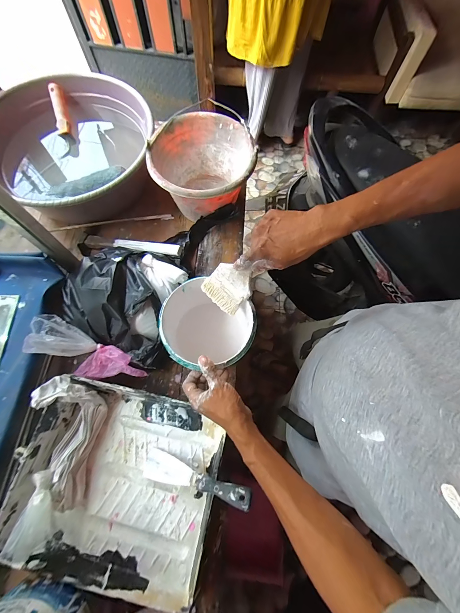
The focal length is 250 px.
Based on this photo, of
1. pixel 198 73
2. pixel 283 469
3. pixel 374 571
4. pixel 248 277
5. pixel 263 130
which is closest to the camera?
pixel 374 571

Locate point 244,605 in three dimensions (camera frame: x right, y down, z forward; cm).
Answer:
(5.9, 122.1, 103.7)

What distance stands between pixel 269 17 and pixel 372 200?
1376 mm

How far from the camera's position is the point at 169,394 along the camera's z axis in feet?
1.827

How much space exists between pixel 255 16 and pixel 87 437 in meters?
1.686

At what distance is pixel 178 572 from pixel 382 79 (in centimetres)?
247.5

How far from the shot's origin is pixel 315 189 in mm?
753

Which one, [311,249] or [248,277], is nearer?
[311,249]

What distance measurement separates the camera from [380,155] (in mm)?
677

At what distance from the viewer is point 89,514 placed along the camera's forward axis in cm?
47.0

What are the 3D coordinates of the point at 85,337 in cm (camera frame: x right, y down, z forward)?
(-30.2, 6.5, 52.9)

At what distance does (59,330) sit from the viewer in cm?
51.5

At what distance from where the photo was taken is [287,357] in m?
1.344

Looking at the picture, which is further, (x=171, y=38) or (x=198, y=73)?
(x=171, y=38)

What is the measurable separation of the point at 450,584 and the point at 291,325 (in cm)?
123.3

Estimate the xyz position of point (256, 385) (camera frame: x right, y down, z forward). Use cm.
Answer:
(13.2, 38.8, 124.9)

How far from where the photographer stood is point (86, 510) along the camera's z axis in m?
0.476

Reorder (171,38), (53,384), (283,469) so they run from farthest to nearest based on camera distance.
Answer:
(171,38), (53,384), (283,469)

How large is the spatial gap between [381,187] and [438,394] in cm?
24.1

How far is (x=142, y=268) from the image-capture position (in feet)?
1.910

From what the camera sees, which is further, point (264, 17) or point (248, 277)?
point (264, 17)

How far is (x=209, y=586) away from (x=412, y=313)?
1.888 ft

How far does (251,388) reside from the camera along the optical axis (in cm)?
124.7
